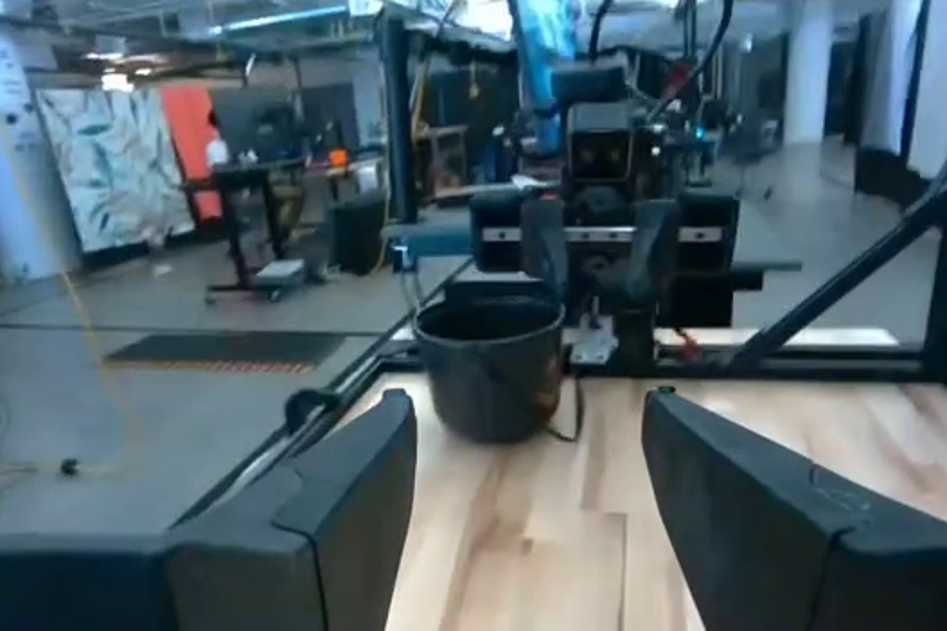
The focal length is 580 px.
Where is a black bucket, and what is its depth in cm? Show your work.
Pixel: (500, 369)
Edges: (426, 370), (561, 370)
Size in pixels = 561 - 426 = 135 px
True size ≈ 14.8 cm
Depth = focal length · true size / size in pixels = 580 · 14.8 / 135 = 63.6 cm
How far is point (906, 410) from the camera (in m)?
0.637
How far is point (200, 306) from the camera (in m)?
4.216
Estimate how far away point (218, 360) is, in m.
3.258
